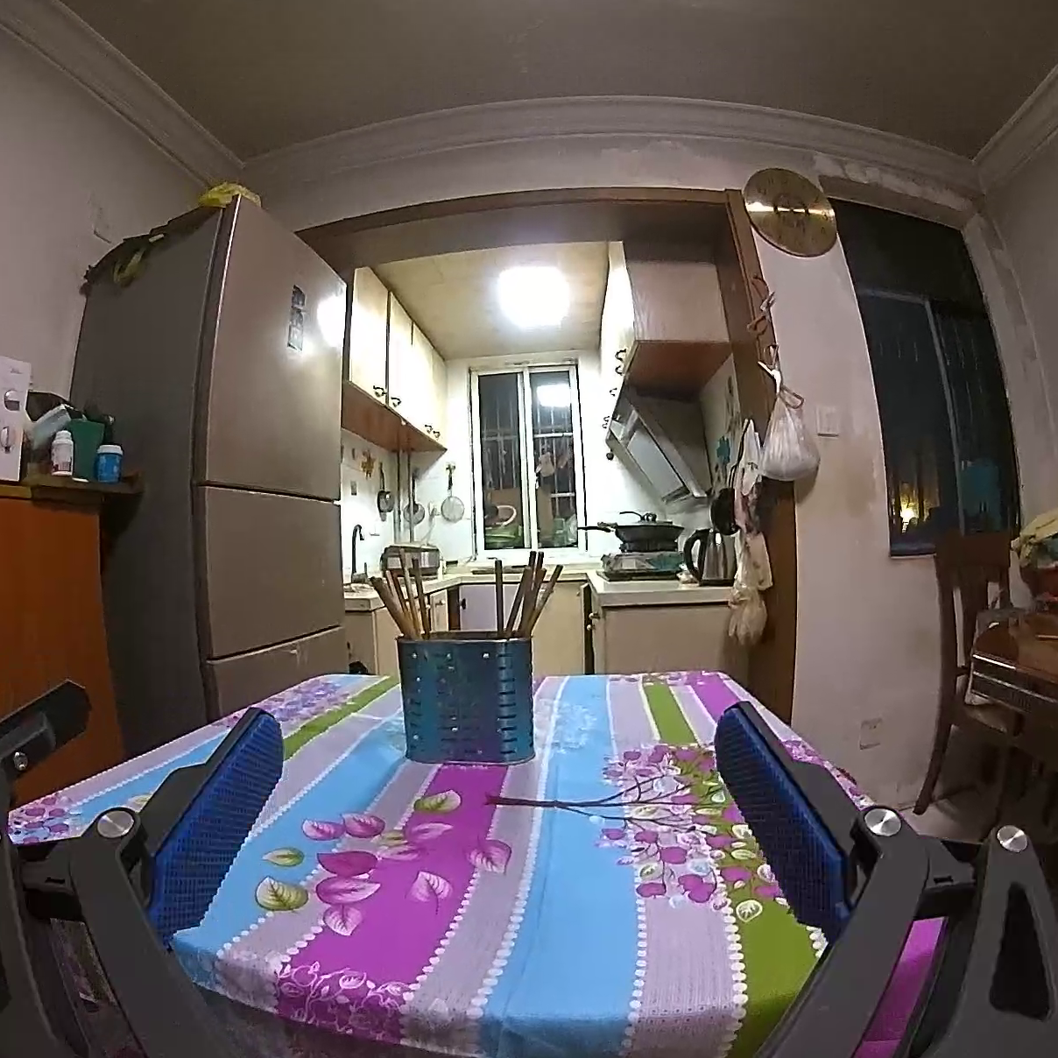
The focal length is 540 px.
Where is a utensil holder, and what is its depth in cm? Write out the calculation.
Position in the image: (467, 687)
Opposite edges: (403, 700), (532, 697)
Size in pixels = √((532 − 403)² + (700 − 697)²) = 129 px
Physical size ≈ 14.2 cm
Distance from the camera = focal length × physical size / size in pixels = 540 × 14.2 / 129 = 59.4 cm
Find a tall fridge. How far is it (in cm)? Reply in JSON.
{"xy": [215, 356], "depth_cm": 95.2}
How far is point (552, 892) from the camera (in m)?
0.310
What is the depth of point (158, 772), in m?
0.481
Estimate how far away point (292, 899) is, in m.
0.294
